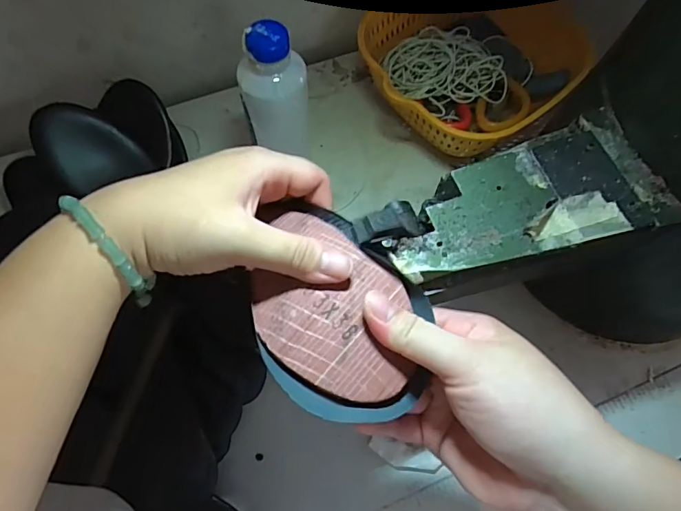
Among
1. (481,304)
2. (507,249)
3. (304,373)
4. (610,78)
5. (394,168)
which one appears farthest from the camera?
(394,168)

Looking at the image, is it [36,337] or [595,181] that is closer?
[36,337]

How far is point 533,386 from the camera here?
197 millimetres

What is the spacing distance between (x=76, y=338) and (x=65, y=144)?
299mm

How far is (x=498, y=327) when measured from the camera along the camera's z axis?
0.783 feet

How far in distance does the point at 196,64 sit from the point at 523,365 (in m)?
0.456

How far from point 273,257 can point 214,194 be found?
42 mm

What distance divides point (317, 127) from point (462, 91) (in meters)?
0.162

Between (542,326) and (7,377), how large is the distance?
41.2 cm

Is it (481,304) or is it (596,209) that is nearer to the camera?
(596,209)

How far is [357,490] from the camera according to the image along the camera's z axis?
382 mm

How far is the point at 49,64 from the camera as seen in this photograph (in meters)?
0.452

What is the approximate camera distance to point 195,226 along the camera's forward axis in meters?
0.215

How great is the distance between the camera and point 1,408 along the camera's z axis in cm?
18.1

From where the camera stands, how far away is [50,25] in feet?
1.381

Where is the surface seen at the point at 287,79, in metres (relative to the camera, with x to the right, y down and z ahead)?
(-0.042, -0.141, 0.372)

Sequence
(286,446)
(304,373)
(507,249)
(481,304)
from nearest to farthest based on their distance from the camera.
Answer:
(304,373)
(507,249)
(286,446)
(481,304)

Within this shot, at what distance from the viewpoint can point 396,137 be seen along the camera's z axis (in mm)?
521

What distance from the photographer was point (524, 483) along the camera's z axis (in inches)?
7.71

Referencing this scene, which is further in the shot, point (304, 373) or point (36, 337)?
point (304, 373)

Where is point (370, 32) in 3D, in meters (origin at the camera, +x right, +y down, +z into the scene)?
(0.033, -0.241, 0.503)

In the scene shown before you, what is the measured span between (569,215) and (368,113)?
315 millimetres

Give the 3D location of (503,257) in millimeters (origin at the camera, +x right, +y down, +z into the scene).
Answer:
(92, 1, 263)
